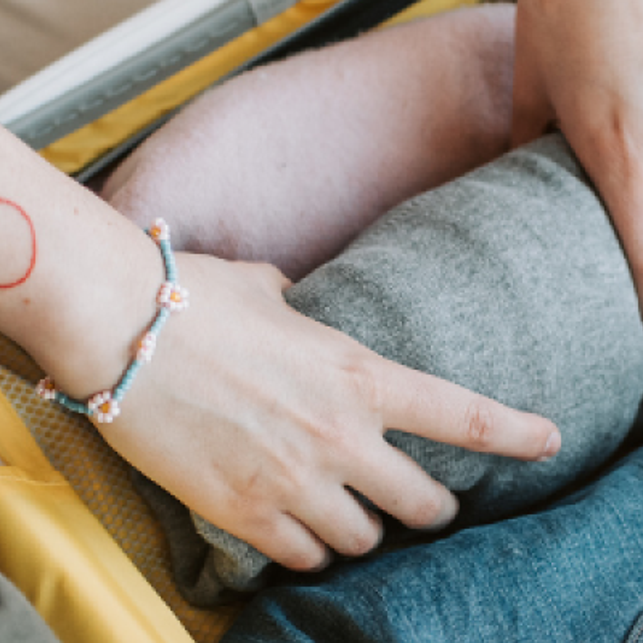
[request] What depth does the camera see pixel (323, 143) at? Measure in m.
[reply] Looking through the camera, pixel (323, 143) is about 0.635 m away.
[request] What depth does the camera see the beaded bracelet at? Measure in m.
[reply] Looking through the camera, the beaded bracelet is about 0.529 m away.
[request] What depth does the camera see pixel (322, 426) at? Measure in m.
[reply] Looking through the camera, pixel (322, 426) is about 0.521 m away.
[request] What depth does the camera see pixel (438, 266) at? Measure in m.
[reply] Looking through the camera, pixel (438, 266) is about 0.546 m away.
[request] What depth does the camera see pixel (383, 87) at? Measure in m.
[reply] Looking through the camera, pixel (383, 87) is about 0.651 m away.
